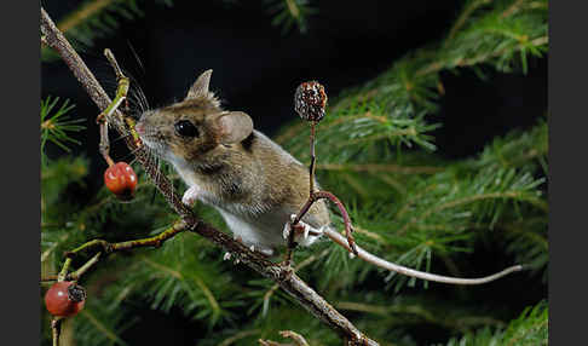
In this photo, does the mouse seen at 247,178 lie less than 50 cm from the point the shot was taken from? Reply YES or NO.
YES
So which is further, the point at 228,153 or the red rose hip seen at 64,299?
the point at 228,153
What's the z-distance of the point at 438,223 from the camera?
about 46.9 cm
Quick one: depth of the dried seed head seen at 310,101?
about 28.2 cm
